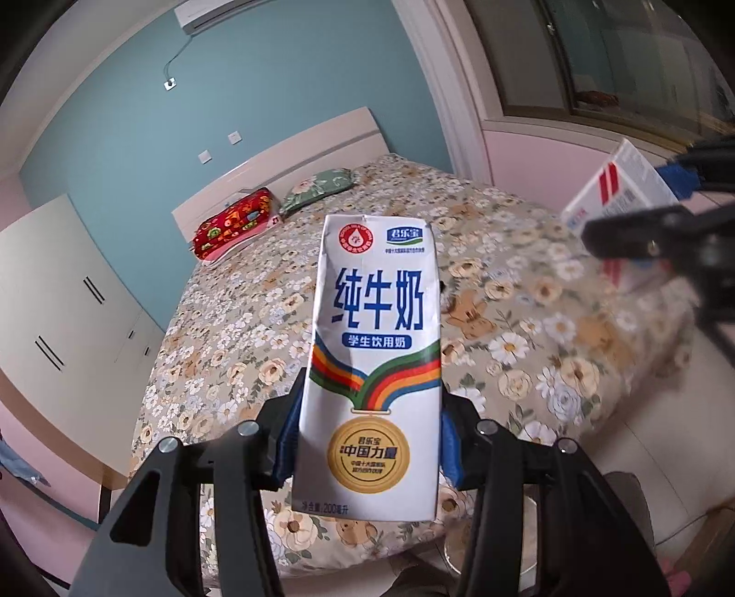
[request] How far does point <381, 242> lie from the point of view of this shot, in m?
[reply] 0.113 metres
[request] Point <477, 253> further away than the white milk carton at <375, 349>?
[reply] yes
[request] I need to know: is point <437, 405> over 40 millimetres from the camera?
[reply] yes
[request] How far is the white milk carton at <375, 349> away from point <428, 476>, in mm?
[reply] 48 millimetres
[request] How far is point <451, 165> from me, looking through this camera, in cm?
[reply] 217.7 centimetres
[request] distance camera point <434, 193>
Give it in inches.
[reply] 46.6 inches
